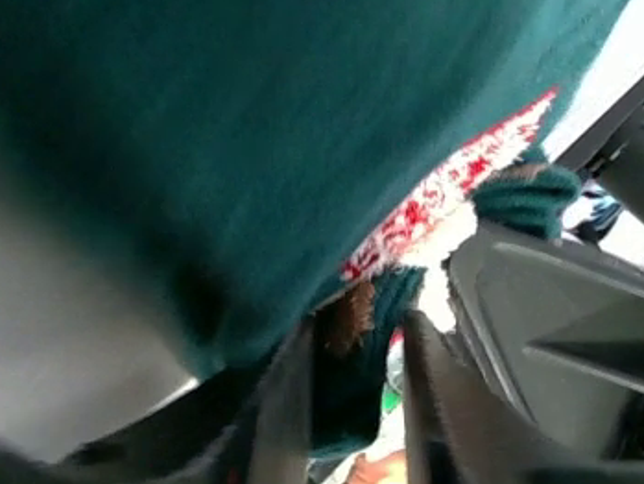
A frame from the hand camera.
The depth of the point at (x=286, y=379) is 11.4 cm.
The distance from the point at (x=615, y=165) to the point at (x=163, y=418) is 37.3 cm.
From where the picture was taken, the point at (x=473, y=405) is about 9.2 cm away.
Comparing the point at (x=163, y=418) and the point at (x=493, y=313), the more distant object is the point at (x=493, y=313).
